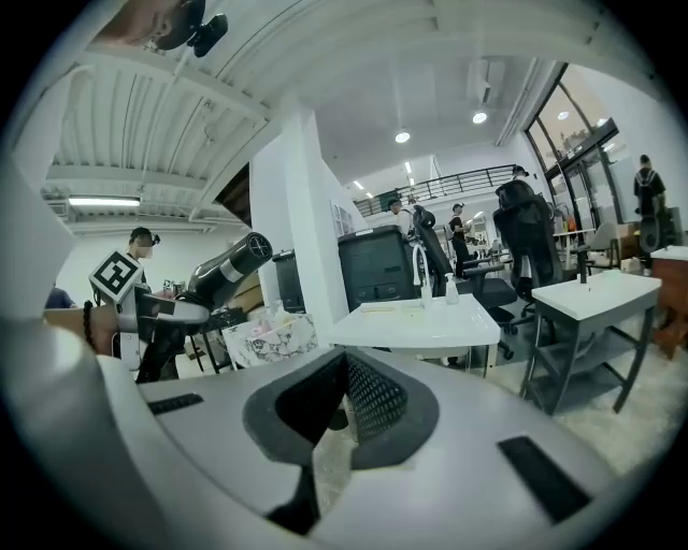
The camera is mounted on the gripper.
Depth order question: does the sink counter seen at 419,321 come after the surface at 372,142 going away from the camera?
No.

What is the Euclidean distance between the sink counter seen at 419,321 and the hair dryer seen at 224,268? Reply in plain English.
About 76.0 cm.

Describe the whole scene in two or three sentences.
A fisheye view shows a bright, white-walled indoor workspace with small white-topped tables, black office chairs and several people in the background. On the left, a dark hair dryer is held up near an arm and a device bearing a black-and-white square marker. A pale gripper with dark, textured pads fills the bottom of the view, and tall windows stand on the right.

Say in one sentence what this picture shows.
This is a wide-angle view from a gripper in a busy white workspace, with a dark hair dryer held up on the left and tables, office chairs and people beyond.

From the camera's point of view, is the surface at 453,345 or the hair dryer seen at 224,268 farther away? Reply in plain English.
The surface at 453,345 is deeper.

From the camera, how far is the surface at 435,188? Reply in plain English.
I'd estimate 535.9 cm.

